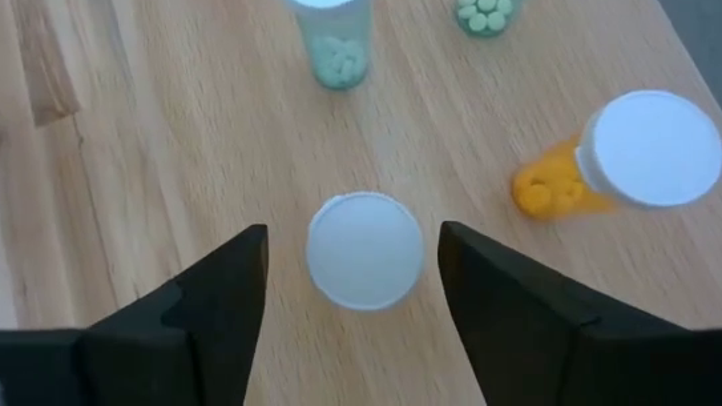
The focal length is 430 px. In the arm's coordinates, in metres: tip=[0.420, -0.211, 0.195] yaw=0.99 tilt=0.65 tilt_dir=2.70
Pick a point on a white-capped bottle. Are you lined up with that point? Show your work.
White-capped bottle: pixel (364, 250)
Going straight down, the gripper lands at: (357, 241)
Offset right in the picture ≈ 0.001 m
Offset up in the picture ≈ -0.003 m
Picture right, in the arm's axes = (cos(yaw), sin(yaw)) = (cos(0.99), sin(0.99)) = (0.549, 0.836)
Picture up, in the arm's axes = (-sin(yaw), cos(yaw)) = (-0.836, 0.549)
Move = offset right * picture right + offset up * picture up = 0.001 * (0.549, 0.836) + (-0.003) * (-0.836, 0.549) = (0.003, -0.001) m
New position = tip + move = (0.420, -0.211) + (0.003, -0.001) = (0.423, -0.212) m
Length of the move = sqrt(0.003^2 + (-0.001)^2) = 0.003 m
Lined up (within 0.02 m)? 0.003 < 0.02, so yes
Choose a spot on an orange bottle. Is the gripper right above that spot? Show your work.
Orange bottle: pixel (629, 163)
Going straight down, the gripper lands at: (357, 241)
Offset right in the picture ≈ 0.059 m
Offset up in the picture ≈ 0.015 m
Picture right, in the arm's axes = (cos(yaw), sin(yaw)) = (cos(0.99), sin(0.99)) = (0.549, 0.836)
Picture up, in the arm's axes = (-sin(yaw), cos(yaw)) = (-0.836, 0.549)
Move = offset right * picture right + offset up * picture up = 0.059 * (0.549, 0.836) + 0.015 * (-0.836, 0.549) = (0.020, 0.058) m
New position = tip + move = (0.420, -0.211) + (0.020, 0.058) = (0.440, -0.153) m
Length of the move = sqrt(0.020^2 + 0.058^2) = 0.061 m
Lined up (within 0.02 m)? 0.061 >= 0.02, so no
